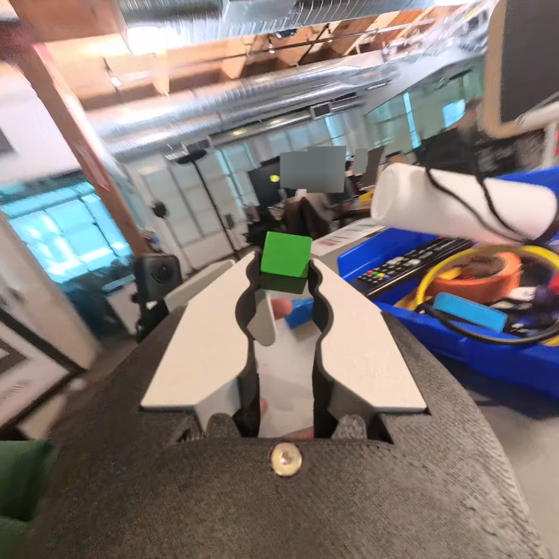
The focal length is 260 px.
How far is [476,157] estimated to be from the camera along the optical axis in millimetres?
3400

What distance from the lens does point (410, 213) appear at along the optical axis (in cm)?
28.2

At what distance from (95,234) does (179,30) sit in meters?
3.57

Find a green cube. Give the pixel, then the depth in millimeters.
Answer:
[285, 256], 134 millimeters

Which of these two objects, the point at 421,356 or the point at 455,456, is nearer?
the point at 455,456

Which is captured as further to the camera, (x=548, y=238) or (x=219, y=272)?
(x=548, y=238)

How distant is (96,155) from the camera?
2550mm

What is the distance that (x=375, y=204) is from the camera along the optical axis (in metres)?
0.33

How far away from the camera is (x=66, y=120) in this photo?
7.957ft

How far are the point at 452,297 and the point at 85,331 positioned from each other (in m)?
4.54

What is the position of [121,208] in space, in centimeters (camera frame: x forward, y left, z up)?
(267.1, 159.4, 72.3)

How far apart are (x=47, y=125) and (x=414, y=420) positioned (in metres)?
4.89

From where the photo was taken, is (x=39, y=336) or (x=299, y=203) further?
(x=299, y=203)

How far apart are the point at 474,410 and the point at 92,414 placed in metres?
0.09

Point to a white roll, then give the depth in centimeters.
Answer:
(428, 205), 27.5 centimeters

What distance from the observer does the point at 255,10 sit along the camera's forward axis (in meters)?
2.27

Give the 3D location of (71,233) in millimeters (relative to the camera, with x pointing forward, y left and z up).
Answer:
(4437, 3475, 767)

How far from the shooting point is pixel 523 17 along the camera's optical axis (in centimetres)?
41.0

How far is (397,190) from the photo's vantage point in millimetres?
272
